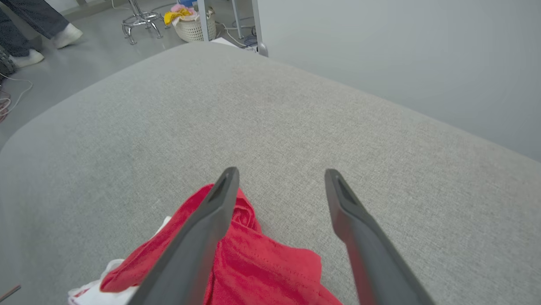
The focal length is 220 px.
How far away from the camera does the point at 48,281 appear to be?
0.216m

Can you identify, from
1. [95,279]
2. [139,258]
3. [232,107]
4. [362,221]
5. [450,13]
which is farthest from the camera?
[450,13]

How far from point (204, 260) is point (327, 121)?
0.867ft

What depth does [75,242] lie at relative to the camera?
0.235 m

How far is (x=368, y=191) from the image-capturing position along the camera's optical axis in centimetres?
22.3

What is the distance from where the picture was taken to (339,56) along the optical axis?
1.927 ft

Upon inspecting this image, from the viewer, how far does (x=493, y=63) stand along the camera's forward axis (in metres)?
0.370

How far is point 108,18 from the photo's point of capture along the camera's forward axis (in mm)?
2293

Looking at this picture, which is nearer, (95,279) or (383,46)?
(95,279)

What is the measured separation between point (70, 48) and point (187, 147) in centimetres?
250.9

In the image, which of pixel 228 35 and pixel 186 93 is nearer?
pixel 186 93

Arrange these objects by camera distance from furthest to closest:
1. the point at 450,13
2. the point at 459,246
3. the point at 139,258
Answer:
the point at 450,13 → the point at 459,246 → the point at 139,258

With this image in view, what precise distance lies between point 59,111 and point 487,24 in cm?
79.0

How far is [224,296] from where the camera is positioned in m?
0.151

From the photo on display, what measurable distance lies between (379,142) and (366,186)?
73mm

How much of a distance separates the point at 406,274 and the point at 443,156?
259 millimetres

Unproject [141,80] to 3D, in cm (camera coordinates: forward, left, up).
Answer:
(43.5, 26.0, 14.5)

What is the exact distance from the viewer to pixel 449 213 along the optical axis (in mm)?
203

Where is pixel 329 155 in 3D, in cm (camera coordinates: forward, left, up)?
(25.9, -7.1, -0.4)

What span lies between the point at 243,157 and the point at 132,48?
6.327ft

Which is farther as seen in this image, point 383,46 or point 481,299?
point 383,46

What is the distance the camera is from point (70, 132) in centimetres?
35.6

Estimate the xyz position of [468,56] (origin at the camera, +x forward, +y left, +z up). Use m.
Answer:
(0.392, -0.373, 0.181)
